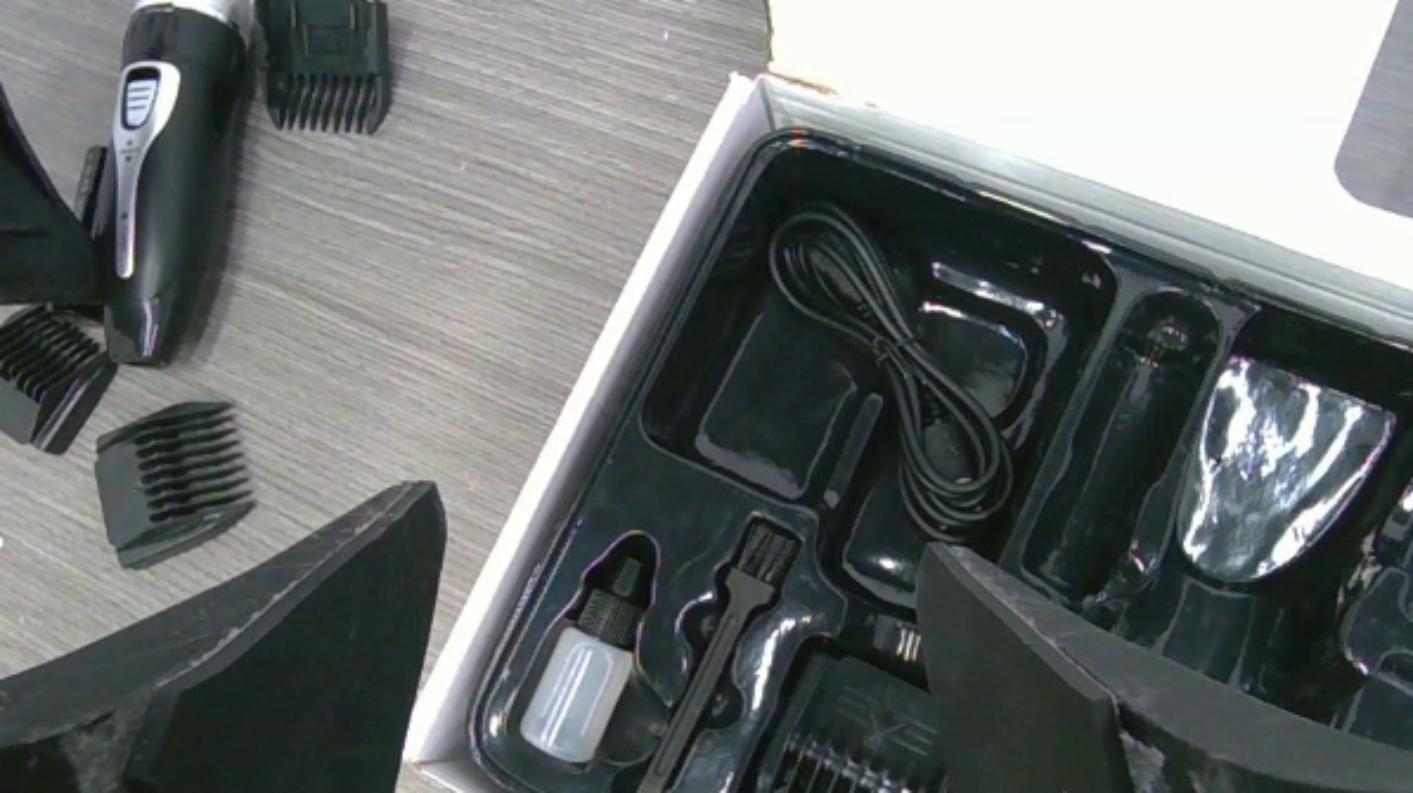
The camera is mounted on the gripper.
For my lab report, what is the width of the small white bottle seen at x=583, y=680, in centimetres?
2.1 cm

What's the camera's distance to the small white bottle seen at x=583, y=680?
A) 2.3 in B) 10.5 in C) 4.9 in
B

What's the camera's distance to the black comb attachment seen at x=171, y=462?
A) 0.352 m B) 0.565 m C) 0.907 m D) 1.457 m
A

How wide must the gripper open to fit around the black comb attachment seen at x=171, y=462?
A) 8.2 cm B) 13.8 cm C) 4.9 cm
C

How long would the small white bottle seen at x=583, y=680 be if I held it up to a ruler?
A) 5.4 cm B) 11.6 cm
A

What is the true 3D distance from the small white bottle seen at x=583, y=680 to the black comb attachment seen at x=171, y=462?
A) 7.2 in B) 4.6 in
A

